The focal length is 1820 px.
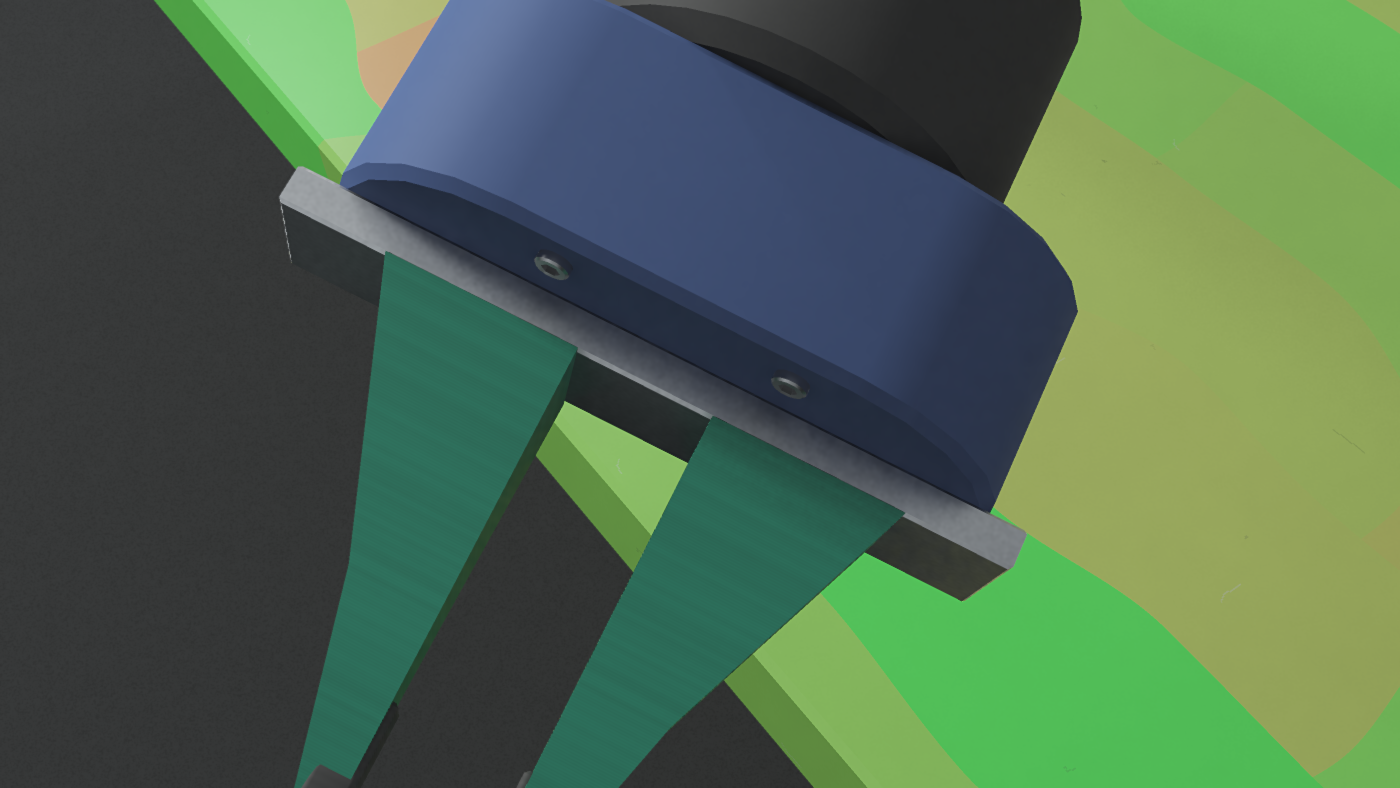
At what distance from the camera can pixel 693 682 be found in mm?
234

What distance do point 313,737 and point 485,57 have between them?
0.294ft

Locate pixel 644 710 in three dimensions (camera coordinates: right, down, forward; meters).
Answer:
(-0.007, 0.040, 0.233)

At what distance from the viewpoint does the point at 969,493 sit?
0.241 metres

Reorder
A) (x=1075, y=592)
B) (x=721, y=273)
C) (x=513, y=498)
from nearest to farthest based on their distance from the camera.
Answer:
(x=721, y=273), (x=1075, y=592), (x=513, y=498)

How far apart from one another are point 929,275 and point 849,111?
24 millimetres

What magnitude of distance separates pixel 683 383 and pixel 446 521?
0.036 meters

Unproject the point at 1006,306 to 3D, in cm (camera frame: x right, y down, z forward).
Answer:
(4.0, -1.1, 23.7)

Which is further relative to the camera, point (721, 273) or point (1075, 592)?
point (1075, 592)

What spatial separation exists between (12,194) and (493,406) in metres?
1.349

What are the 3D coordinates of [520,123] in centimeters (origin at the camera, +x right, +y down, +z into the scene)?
(-2.3, -3.4, 23.2)

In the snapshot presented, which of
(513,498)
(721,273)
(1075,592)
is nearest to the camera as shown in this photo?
(721,273)

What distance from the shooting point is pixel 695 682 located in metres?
0.234

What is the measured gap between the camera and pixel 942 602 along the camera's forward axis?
0.414 metres

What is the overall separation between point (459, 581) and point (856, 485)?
2.12 inches

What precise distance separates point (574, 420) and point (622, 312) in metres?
0.207

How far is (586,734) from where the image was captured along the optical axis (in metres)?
0.232

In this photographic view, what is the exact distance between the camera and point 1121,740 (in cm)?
39.3

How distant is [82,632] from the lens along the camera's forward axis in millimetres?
1220

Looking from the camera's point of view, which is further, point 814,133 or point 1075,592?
point 1075,592

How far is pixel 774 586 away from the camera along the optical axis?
0.237 m

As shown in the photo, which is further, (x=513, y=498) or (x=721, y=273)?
(x=513, y=498)

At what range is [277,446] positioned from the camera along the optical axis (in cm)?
131.8
